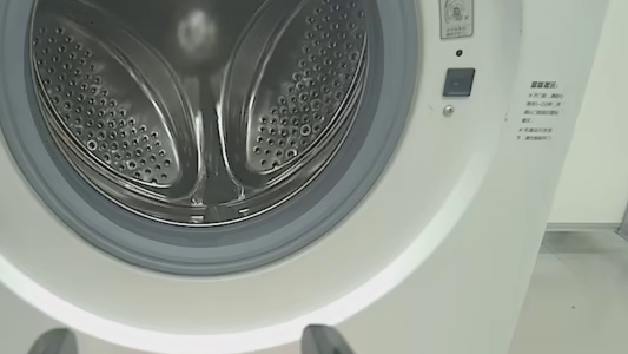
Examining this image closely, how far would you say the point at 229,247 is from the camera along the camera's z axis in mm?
502

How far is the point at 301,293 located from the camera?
51.5 cm

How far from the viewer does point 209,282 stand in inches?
20.01

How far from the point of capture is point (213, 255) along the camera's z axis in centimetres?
49.9

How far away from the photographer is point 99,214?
465 mm
